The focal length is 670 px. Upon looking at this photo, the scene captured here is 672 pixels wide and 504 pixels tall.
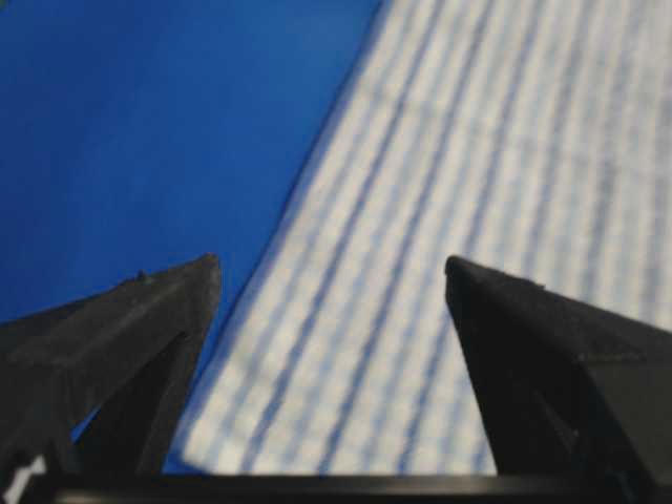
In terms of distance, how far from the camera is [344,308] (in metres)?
0.279

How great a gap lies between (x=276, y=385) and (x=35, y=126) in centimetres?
17.1

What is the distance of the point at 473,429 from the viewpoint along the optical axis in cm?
25.8

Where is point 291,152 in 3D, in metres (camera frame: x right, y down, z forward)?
(-0.015, -0.045, 0.315)

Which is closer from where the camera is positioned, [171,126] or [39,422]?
[39,422]

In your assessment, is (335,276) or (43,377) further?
(335,276)

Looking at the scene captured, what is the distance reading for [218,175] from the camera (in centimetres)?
30.7

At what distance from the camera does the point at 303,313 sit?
0.277m

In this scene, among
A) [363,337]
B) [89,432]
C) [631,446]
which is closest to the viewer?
[631,446]

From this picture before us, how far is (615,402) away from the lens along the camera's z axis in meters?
0.088

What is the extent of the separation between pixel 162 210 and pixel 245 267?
47mm

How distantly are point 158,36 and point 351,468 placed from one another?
0.772 ft

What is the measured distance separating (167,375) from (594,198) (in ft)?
0.775

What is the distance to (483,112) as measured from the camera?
0.328 m

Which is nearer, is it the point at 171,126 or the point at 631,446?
the point at 631,446

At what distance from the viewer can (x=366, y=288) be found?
0.283 m

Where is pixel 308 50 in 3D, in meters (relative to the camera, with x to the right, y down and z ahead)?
(-0.008, -0.102, 0.344)

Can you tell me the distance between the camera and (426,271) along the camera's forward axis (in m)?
0.288

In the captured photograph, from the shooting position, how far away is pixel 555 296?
125 mm

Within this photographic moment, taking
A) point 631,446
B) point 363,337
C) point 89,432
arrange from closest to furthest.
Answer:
point 631,446 → point 89,432 → point 363,337

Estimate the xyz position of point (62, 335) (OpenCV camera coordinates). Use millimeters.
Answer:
(-41, 14, 104)

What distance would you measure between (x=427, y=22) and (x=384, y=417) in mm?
212

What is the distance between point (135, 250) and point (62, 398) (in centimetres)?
20.3
